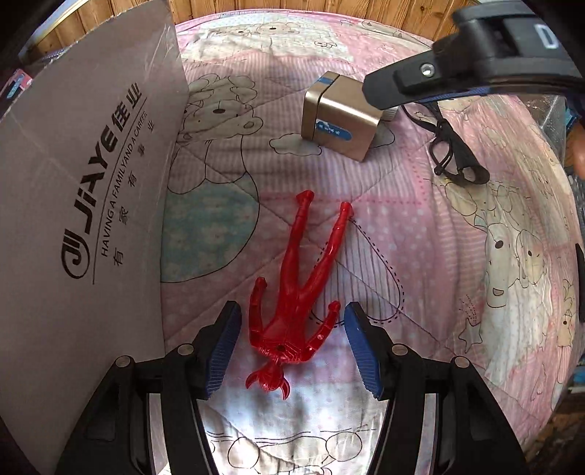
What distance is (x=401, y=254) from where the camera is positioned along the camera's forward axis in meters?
0.14

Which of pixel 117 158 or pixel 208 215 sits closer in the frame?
pixel 117 158

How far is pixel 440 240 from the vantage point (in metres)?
0.14

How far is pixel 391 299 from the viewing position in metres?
0.13

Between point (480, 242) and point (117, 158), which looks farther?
point (480, 242)

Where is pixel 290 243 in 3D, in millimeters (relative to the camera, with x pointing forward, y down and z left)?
(131, -2, 1)

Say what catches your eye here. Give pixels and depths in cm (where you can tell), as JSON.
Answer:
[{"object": "pink bear-print quilt", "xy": [421, 234], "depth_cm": 14.4}, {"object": "grey printed cardboard box", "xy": [84, 205]}]

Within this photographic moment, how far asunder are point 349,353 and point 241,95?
0.762 feet

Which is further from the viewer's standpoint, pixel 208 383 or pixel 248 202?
pixel 248 202

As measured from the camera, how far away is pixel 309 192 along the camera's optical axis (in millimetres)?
142

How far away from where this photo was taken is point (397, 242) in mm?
141

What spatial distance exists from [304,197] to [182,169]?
0.311ft

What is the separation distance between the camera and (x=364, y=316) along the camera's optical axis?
10.3cm

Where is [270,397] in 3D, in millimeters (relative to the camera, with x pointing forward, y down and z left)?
(108, 86, 13)

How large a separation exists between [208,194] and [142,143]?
0.193ft

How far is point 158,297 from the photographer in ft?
0.38

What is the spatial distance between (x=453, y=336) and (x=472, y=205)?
11.8 cm

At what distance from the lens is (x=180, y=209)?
139 millimetres
